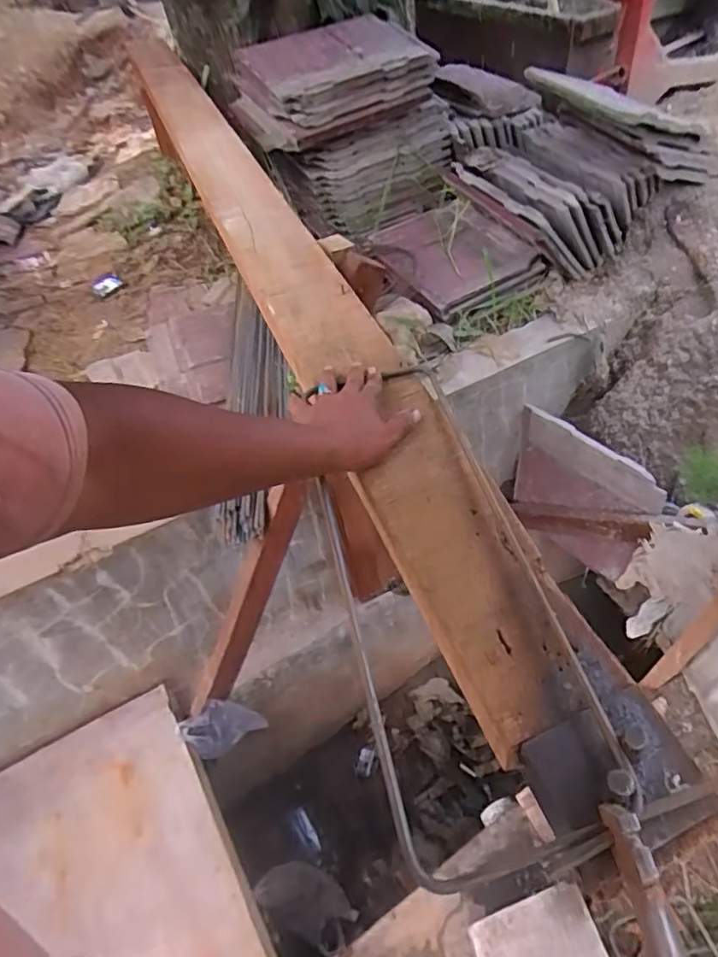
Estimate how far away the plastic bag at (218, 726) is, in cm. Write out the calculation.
Endpoints: (194, 752), (257, 712)
Real size ≈ 16.4 cm
Size in the image = √((257 − 194)² + (752 − 712)²) = 75 px
Focal length ≈ 600 px
Distance from the camera = focal length × real size / size in the image = 600 × 16.4 / 75 = 131.2 cm
